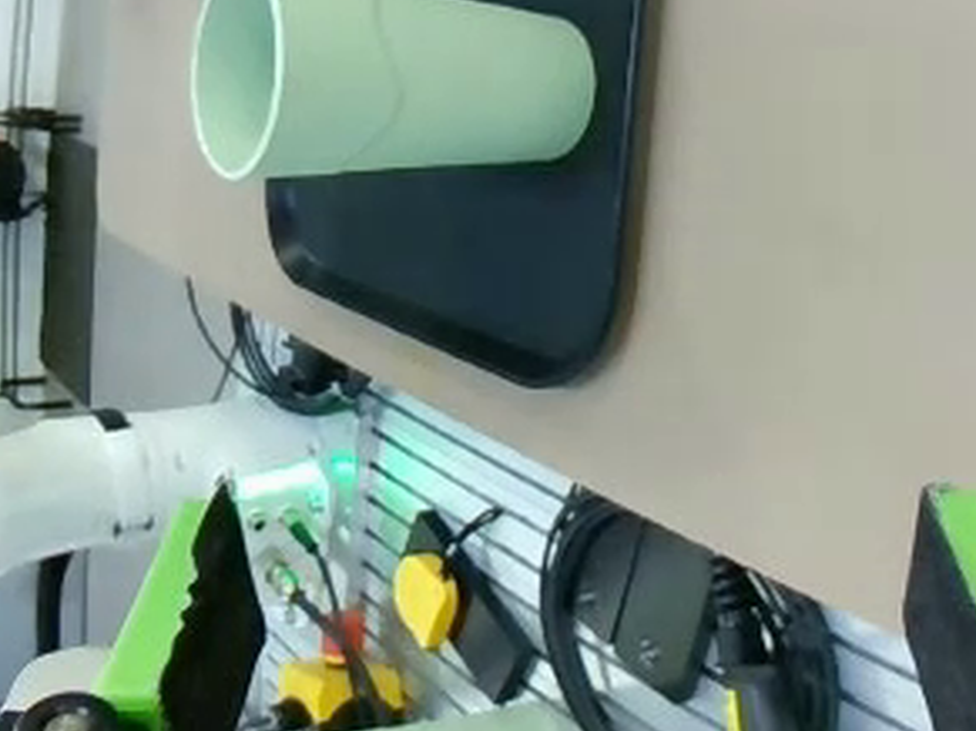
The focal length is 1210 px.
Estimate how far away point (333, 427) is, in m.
1.001
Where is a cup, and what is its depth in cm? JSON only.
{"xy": [327, 72], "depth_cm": 44.1}
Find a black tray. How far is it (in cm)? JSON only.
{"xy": [491, 263], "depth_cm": 59.9}
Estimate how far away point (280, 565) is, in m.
0.976
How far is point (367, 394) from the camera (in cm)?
97.9
